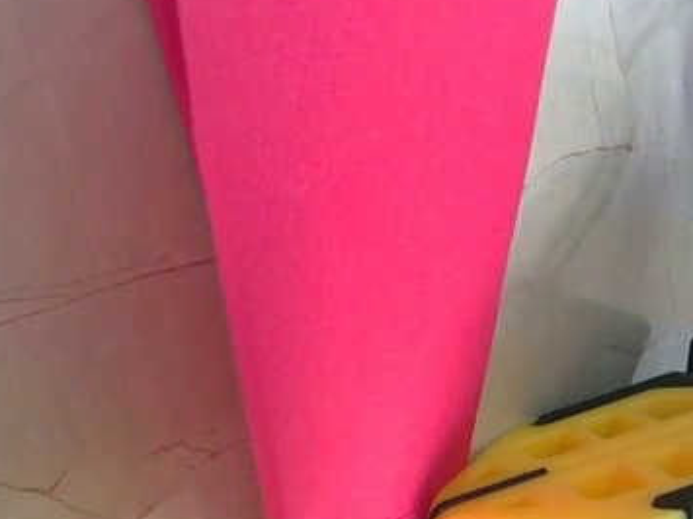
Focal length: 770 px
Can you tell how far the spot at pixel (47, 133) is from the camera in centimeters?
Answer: 8.2 centimetres.
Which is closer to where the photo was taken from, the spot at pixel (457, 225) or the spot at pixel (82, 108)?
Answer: The spot at pixel (82, 108).
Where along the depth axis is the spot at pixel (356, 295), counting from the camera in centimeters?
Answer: 11.4 centimetres.
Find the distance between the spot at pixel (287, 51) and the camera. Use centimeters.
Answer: 9.8 centimetres.
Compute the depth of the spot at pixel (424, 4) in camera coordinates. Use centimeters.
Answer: 11.2 centimetres.
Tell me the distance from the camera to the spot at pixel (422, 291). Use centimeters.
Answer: 12.4 centimetres.
